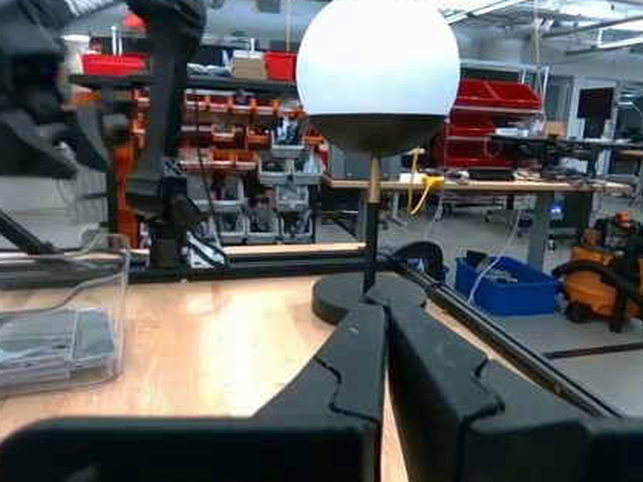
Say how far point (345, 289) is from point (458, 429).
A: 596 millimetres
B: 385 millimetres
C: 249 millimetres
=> A: 596 millimetres
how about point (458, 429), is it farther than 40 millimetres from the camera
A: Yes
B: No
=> A: Yes
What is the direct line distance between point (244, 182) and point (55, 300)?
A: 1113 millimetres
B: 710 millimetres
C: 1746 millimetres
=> C: 1746 millimetres
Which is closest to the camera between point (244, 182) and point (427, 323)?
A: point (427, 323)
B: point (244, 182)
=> A: point (427, 323)
